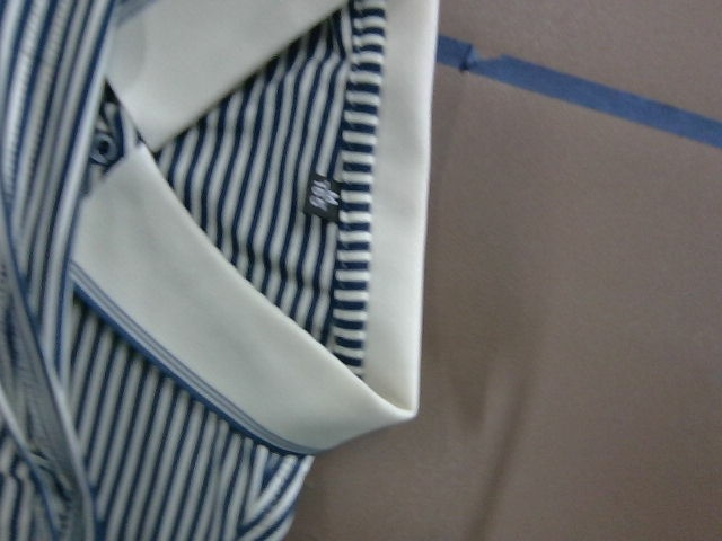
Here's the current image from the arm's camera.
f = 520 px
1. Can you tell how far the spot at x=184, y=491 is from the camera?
roughly 0.181m
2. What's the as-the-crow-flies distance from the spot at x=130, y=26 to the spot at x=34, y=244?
roughly 0.079m
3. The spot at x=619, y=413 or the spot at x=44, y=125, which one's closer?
the spot at x=44, y=125
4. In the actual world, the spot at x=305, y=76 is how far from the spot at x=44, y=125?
roughly 0.087m
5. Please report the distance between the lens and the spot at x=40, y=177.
roughly 0.170m
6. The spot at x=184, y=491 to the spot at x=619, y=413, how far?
roughly 0.162m
